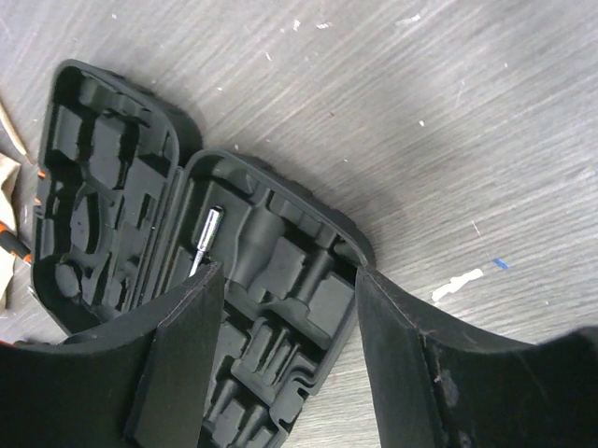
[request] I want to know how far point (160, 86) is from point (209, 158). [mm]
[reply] 91 millimetres
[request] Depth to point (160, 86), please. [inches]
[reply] 10.9 inches
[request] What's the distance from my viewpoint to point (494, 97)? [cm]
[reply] 17.9 centimetres
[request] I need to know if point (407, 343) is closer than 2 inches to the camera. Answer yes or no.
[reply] No
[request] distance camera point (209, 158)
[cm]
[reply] 23.5 centimetres
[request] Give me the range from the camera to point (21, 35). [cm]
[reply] 34.7 centimetres
